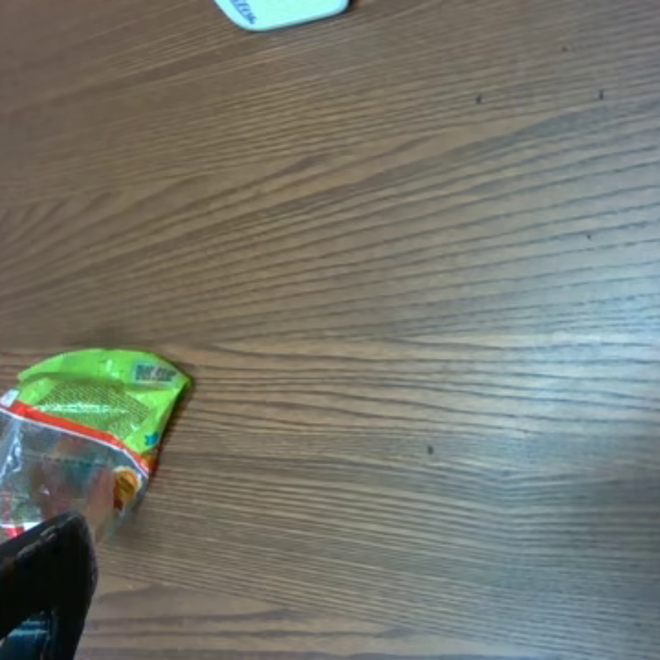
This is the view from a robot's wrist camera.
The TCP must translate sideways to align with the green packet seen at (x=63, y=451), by 20.2 centimeters left.
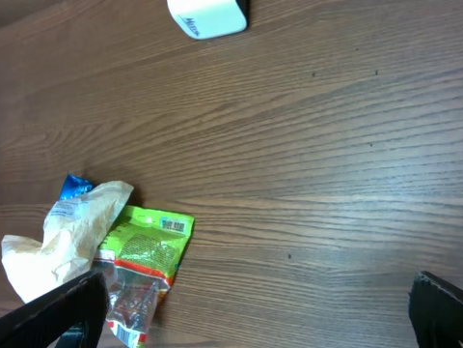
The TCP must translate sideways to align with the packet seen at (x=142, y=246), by 14.5 centimeters left.
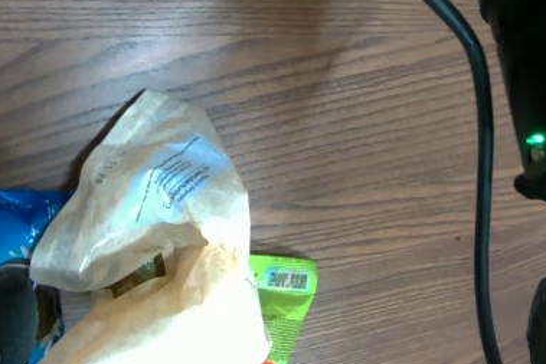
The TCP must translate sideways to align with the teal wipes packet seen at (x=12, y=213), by 14.6 centimeters left.
